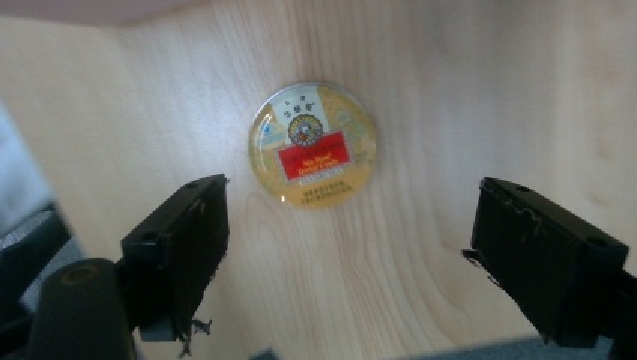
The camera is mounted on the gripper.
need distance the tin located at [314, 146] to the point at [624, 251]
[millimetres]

133

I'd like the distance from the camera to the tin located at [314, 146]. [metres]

0.176

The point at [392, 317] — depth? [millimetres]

252

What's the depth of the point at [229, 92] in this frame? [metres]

0.187

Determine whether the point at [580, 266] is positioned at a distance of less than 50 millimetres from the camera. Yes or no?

no

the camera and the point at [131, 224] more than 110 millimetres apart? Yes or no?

yes

